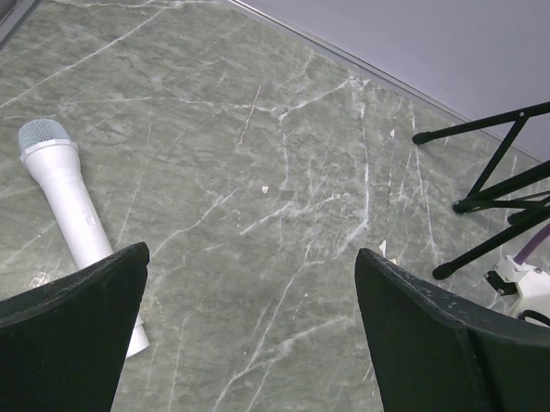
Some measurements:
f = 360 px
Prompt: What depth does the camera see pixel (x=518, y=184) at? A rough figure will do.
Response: ~474 mm

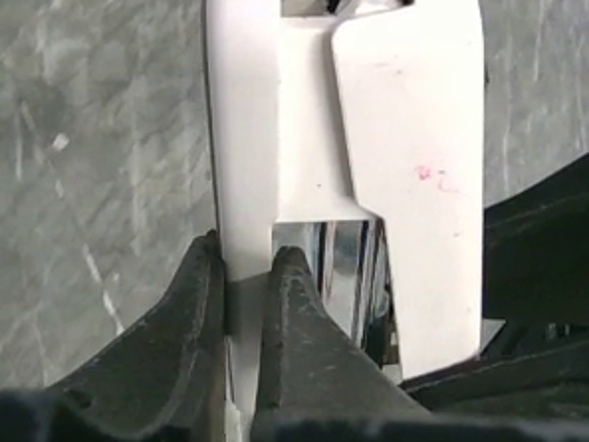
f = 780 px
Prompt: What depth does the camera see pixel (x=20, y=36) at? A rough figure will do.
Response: ~297 mm

